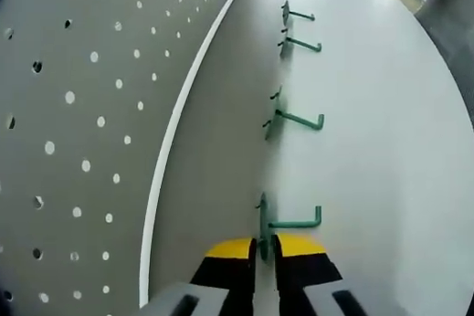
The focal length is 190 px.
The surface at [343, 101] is 0.0 cm above the tabletop.
